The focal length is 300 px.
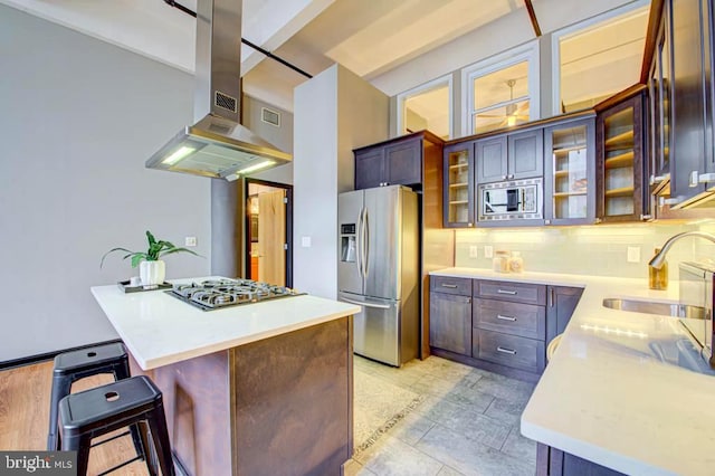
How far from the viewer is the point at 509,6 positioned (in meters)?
3.18

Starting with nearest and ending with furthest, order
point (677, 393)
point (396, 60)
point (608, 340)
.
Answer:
point (677, 393) → point (608, 340) → point (396, 60)

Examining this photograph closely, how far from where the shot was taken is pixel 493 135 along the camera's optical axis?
3.01m

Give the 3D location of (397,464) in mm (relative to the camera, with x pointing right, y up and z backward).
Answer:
(224, -1277, -1688)

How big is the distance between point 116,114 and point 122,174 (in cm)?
68

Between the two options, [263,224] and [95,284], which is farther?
[263,224]

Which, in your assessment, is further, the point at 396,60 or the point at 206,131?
the point at 396,60

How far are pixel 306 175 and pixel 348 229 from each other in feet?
3.25

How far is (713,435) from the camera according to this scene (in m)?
0.56

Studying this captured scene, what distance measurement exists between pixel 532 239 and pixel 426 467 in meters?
2.43

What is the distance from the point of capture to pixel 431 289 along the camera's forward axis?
10.4 ft

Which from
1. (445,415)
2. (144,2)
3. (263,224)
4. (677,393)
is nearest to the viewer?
(677,393)

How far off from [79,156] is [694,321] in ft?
15.7

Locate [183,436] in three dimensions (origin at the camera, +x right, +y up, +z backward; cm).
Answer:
(-85, -97, -147)

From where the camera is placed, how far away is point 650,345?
102 cm

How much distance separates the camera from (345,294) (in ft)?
10.9

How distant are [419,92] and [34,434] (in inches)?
189

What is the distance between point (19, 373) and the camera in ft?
8.89

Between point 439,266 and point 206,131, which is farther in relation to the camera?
point 439,266

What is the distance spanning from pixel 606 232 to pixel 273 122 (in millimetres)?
4689

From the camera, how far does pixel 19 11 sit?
2.87 meters

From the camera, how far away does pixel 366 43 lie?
12.6ft

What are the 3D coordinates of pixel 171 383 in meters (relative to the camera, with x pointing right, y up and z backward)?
(-0.97, -0.76, -1.57)
